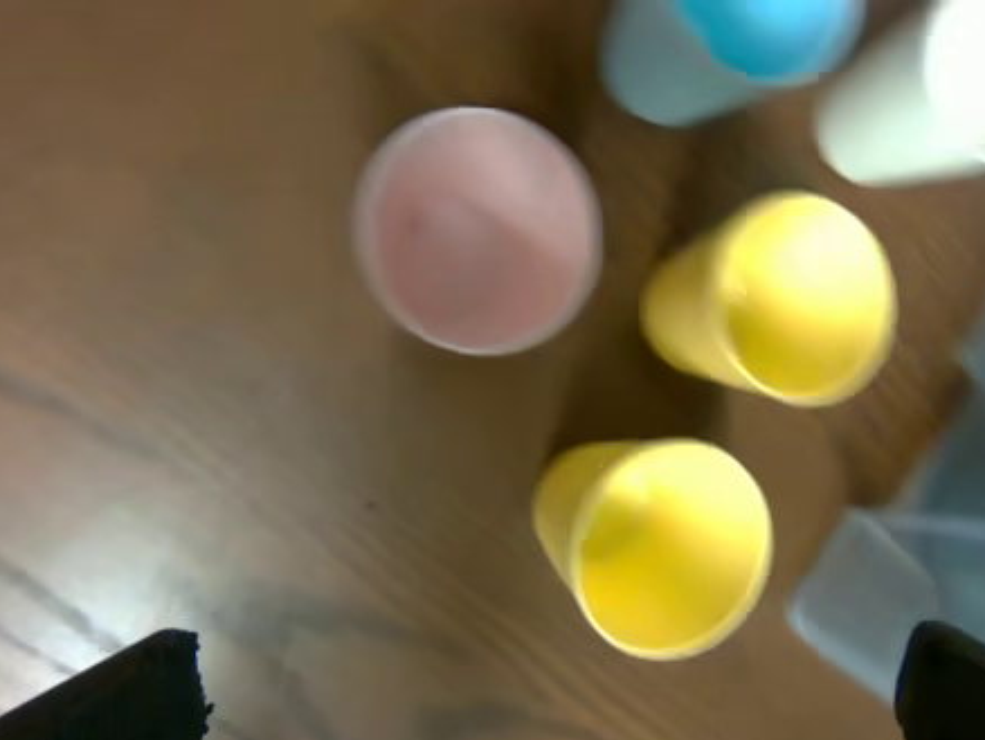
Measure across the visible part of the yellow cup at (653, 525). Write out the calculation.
Real span: about 7.9 cm
Opposite edges: (653, 439), (653, 660)
Span in the image = 660 - 439 = 221 px
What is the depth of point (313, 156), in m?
0.292
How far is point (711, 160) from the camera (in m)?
0.342
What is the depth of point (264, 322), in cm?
29.0
